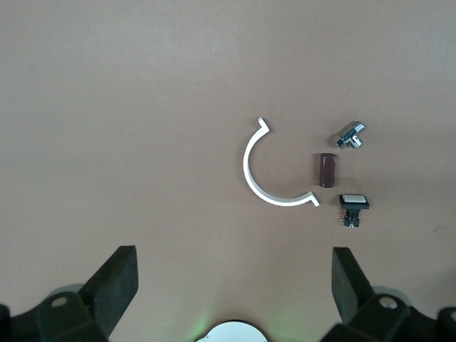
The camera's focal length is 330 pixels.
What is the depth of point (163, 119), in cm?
63.9
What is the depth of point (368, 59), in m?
0.598
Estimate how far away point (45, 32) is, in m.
0.619
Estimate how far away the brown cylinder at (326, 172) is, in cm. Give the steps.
True size ≈ 6.5 cm
Endpoints: (326, 187), (328, 153)
Size in pixels = sqrt((328 - 326)^2 + (187 - 153)^2) = 34 px
Depth = focal length * true size / size in pixels = 330 * 6.5 / 34 = 63.1 cm
